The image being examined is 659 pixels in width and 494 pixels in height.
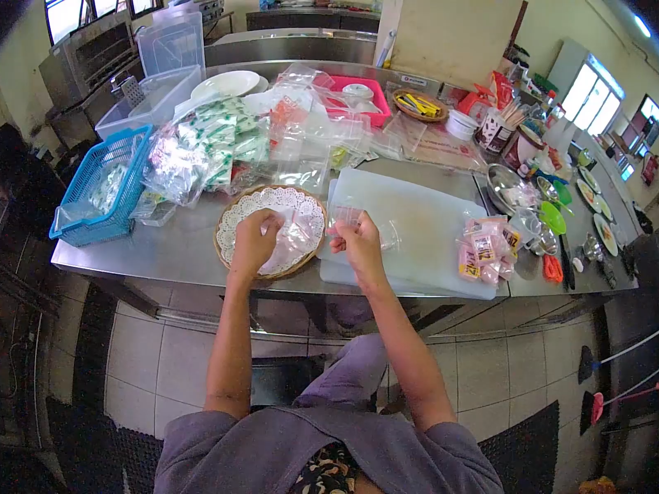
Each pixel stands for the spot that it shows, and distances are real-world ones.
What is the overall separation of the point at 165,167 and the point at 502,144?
3.246ft

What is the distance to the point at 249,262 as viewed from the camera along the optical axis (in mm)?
349

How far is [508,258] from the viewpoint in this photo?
433mm

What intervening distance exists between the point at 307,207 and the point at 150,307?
1078mm

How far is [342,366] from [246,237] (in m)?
0.41

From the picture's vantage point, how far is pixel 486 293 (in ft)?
1.34

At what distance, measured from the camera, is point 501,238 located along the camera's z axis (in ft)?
1.35

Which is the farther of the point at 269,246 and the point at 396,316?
the point at 269,246

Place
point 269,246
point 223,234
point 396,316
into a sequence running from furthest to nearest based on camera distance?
1. point 223,234
2. point 269,246
3. point 396,316

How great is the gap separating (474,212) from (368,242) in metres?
0.30

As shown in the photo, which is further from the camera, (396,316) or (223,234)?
(223,234)

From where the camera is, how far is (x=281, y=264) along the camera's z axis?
16.29 inches

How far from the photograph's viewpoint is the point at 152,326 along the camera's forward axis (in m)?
1.12

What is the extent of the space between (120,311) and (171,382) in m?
0.57

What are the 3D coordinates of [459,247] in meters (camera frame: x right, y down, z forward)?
(0.247, -0.001, 0.441)

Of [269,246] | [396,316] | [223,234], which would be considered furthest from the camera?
[223,234]

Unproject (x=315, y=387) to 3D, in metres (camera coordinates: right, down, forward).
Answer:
(-0.031, 0.324, 0.526)

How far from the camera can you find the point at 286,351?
3.576 feet

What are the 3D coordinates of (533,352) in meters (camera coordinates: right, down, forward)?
(1.329, 0.668, 1.140)

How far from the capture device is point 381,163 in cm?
59.3

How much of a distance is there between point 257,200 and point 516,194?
2.208ft

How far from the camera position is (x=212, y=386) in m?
0.29
